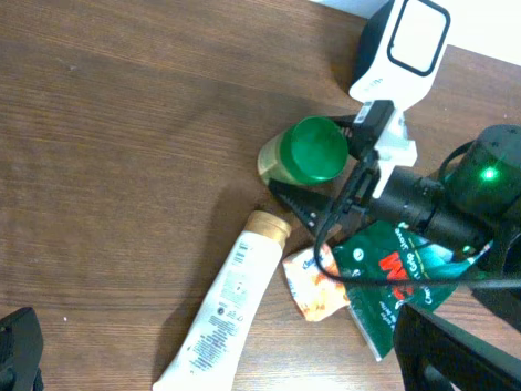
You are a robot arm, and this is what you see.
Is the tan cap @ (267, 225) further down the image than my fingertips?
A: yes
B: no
B
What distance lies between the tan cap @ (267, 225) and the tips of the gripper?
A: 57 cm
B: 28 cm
B
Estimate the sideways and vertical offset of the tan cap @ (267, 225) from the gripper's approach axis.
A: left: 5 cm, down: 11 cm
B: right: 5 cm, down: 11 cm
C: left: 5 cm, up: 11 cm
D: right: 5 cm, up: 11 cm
B
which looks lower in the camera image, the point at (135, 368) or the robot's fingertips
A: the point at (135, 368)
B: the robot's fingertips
A
